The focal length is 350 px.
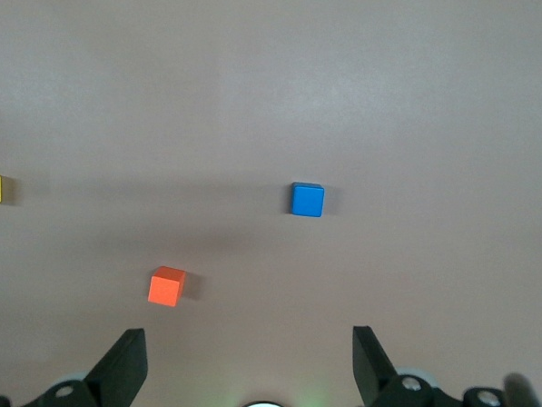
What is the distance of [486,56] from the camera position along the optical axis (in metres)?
0.58

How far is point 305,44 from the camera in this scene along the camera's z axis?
58.3 centimetres

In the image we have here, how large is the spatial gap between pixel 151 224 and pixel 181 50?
0.31 metres

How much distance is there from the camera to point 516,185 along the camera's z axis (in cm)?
62.7

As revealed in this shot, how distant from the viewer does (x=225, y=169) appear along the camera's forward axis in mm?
626

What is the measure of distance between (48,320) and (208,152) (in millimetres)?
462

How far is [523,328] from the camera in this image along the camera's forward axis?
2.244 feet

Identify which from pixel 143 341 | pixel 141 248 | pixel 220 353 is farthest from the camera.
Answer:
pixel 220 353

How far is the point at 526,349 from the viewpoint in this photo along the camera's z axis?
693 mm

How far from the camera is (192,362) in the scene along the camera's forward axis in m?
0.70

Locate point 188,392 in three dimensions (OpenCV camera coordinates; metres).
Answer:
(-0.170, 0.388, 0.717)

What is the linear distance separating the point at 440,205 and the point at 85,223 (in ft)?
2.14

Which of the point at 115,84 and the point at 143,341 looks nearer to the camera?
the point at 143,341

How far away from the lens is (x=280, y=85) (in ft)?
1.96

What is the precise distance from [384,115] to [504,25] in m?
0.24

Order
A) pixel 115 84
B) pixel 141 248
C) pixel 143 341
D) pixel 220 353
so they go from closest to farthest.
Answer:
pixel 143 341 < pixel 115 84 < pixel 141 248 < pixel 220 353

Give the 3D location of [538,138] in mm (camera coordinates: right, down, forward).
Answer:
(472, -114, 610)

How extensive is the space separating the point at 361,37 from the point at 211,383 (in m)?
0.71

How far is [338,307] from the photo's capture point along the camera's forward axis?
67.7cm

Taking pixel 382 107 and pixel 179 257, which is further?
pixel 179 257

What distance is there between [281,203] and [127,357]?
0.52 m

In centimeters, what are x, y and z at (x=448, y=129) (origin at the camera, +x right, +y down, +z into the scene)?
(31.1, -12.9, 60.9)

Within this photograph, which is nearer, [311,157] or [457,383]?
[311,157]
